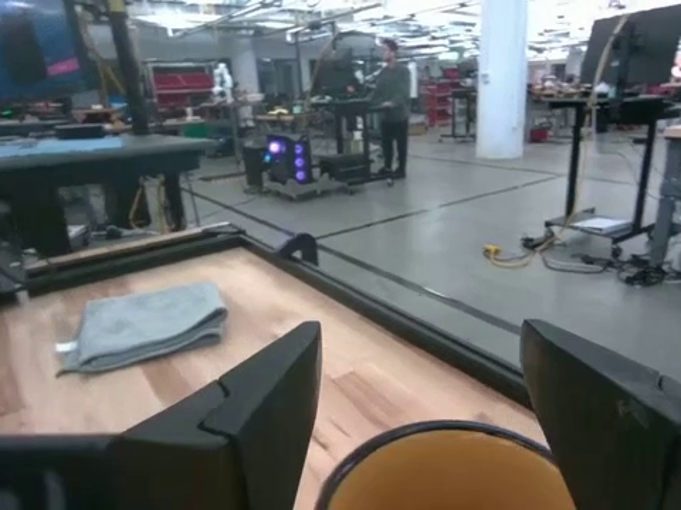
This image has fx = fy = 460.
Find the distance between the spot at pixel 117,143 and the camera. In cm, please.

115.4 centimetres from the camera.

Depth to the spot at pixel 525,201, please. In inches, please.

The depth is 164.4 inches.

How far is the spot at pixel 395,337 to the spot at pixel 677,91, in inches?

Straight line: 117.8 inches.

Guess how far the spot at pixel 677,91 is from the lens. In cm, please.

Its depth is about 252.6 centimetres.

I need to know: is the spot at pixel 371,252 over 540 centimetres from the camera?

no

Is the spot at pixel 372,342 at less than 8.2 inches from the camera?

no

